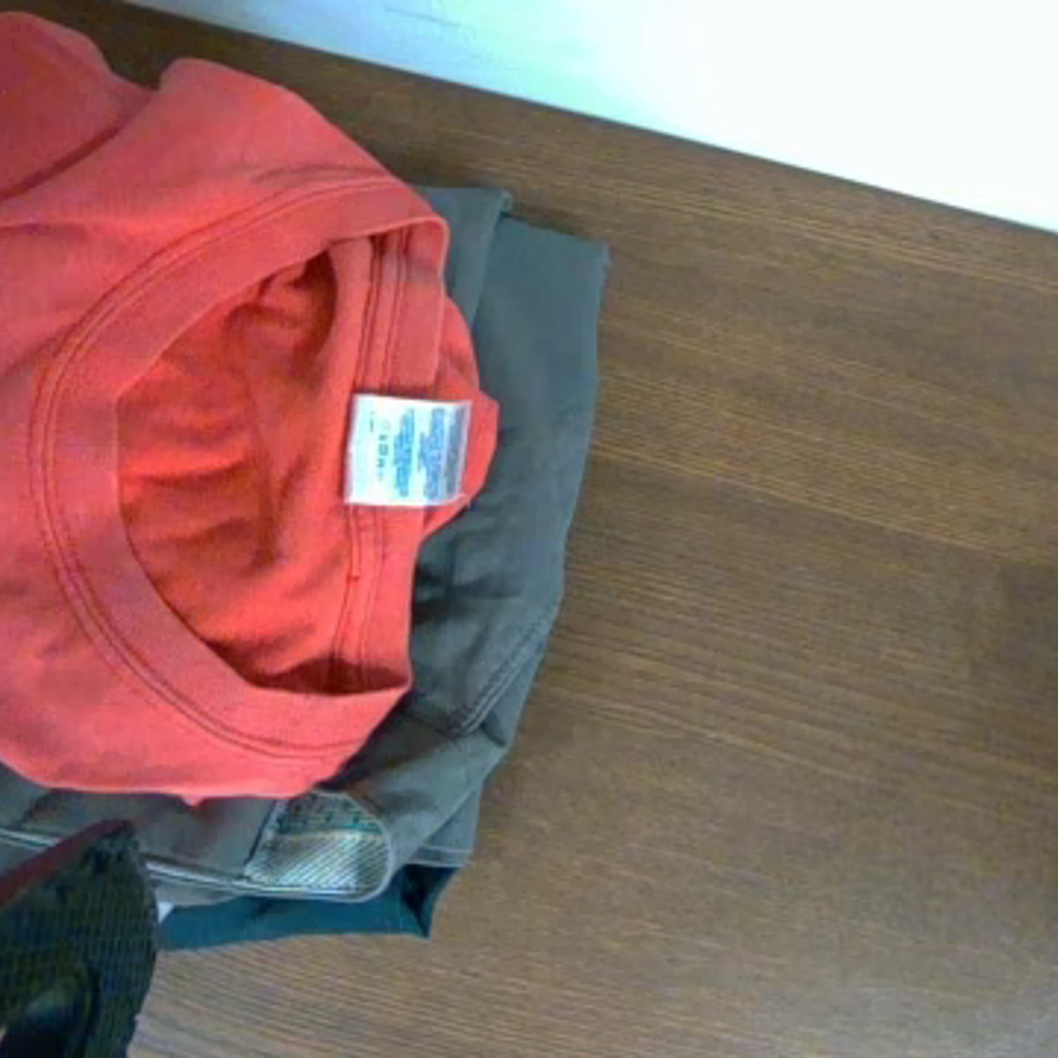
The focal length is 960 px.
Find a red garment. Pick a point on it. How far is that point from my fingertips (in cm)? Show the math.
Where the fingertips would meet: at (613, 868), depth ≈ 9.5 cm
Red garment: at (27, 530), depth ≈ 27.6 cm
Ahead = object depth - fingertip depth = 27.6 - 9.5 = 18.1 cm
Right of the fingertips ≈ -17.2 cm
Down from the fingertips ≈ -3.4 cm
Straight-line distance = √(ahead² + right² + down²) = √(18.1² + (-17.2)² + (-3.4)²) = 25.2 cm
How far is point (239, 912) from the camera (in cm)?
31.8
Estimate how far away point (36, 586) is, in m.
0.276
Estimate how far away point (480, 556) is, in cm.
32.9
